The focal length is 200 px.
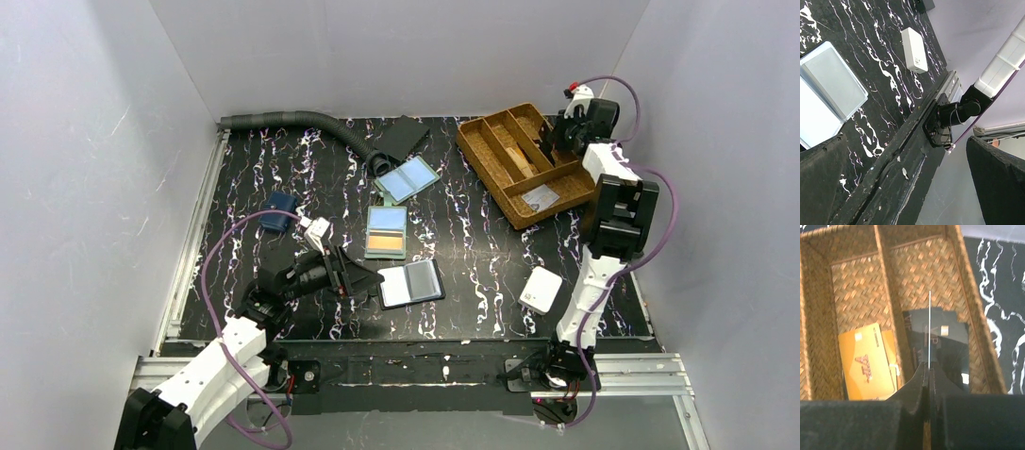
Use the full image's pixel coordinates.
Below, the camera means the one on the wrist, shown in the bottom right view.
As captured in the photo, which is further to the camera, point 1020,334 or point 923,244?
point 923,244

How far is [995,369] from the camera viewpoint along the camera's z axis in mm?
161

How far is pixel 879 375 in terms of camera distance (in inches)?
9.31

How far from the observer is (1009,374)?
8.57 inches

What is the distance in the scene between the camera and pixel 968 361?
0.734ft

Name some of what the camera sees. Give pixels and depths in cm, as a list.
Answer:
- edge-on card (929, 325): 23.9 cm
- basket (859, 286): 26.8 cm

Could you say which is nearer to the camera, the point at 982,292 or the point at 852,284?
the point at 982,292

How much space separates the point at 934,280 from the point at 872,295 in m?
0.08

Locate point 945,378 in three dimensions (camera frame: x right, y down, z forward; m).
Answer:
(0.017, 0.021, 0.104)

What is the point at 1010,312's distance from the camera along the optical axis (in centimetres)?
23.1

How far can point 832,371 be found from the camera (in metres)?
0.23

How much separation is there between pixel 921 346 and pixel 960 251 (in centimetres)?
11.0

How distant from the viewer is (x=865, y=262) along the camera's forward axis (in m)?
0.27

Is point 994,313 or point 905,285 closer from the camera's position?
point 994,313

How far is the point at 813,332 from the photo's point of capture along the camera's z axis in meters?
0.21

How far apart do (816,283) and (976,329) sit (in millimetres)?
187

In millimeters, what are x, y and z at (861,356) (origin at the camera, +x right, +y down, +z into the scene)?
(-59, 22, 245)

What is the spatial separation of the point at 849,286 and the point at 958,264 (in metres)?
0.14
